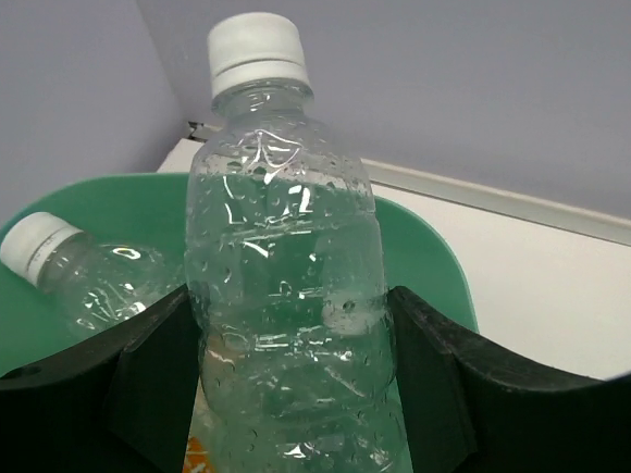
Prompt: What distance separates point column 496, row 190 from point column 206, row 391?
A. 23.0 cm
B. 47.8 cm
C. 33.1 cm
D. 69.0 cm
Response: B. 47.8 cm

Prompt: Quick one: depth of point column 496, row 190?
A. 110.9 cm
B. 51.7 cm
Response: B. 51.7 cm

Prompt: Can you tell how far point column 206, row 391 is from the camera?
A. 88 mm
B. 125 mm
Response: B. 125 mm

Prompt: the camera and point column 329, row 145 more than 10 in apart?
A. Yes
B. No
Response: B. No

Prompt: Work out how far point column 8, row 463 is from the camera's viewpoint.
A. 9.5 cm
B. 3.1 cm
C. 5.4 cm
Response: C. 5.4 cm

